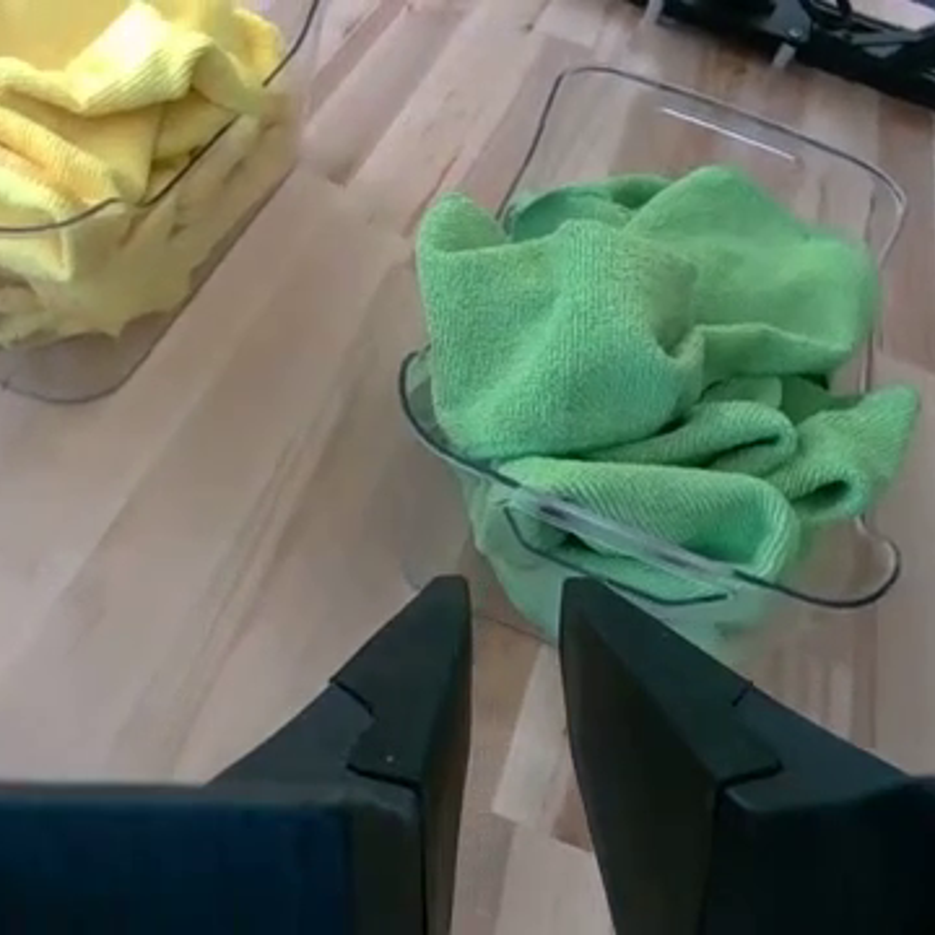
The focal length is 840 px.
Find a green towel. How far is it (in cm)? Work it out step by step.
Position in the image: (653, 312)
Endpoints: (418, 244), (908, 438)
Size in pixels = √((908 - 418)² + (438 - 244)²) = 527 px
Actual size ≈ 18.7 cm
Depth = focal length × actual size / size in pixels = 840 × 18.7 / 527 = 29.8 cm
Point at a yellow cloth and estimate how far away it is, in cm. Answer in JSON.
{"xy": [29, 112], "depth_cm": 29.8}
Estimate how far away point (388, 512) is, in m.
0.360
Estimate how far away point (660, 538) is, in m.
0.266
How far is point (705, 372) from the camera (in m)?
0.301
